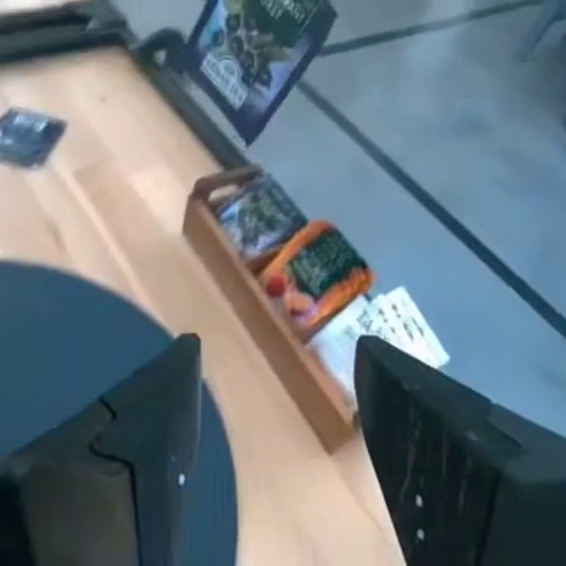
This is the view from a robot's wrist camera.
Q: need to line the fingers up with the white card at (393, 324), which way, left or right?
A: right
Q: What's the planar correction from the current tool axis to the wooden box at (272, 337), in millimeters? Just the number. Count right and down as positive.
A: (21, 127)
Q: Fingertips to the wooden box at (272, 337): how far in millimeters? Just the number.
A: 297
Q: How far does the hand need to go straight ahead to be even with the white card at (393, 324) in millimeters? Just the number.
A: 247
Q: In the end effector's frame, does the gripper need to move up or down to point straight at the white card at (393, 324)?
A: down
